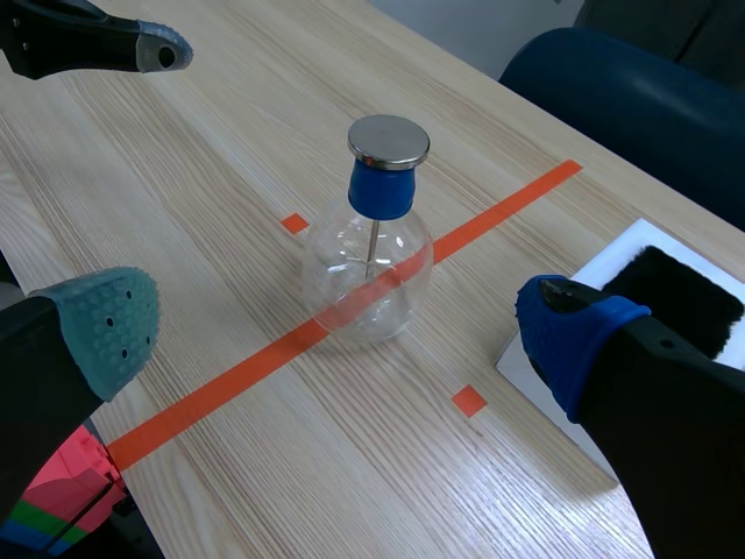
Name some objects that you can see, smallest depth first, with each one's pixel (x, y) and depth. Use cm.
clear glass bottle: [367, 268], 29.2 cm
white box: [513, 365], 33.5 cm
dark blue chair: [686, 129], 55.4 cm

